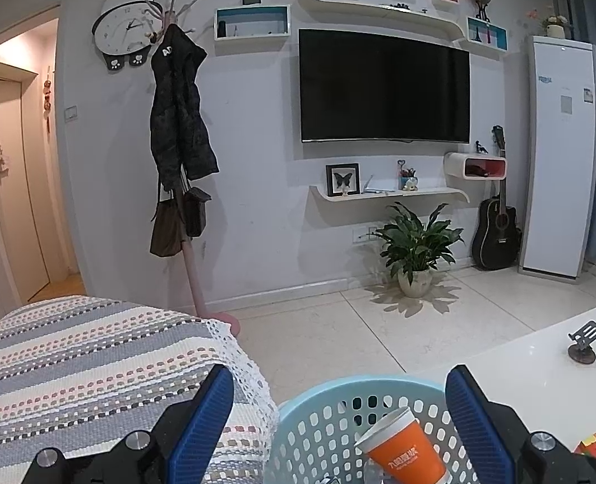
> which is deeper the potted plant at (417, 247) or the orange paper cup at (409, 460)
The potted plant.
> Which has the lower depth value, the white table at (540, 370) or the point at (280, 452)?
The point at (280, 452).
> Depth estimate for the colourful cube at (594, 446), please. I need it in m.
Around 0.37 metres.
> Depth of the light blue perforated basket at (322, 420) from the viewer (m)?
Around 0.39 metres.
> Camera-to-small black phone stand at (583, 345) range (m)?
Around 0.66 metres.
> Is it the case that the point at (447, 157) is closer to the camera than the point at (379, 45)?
No.
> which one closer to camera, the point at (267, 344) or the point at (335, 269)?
The point at (267, 344).
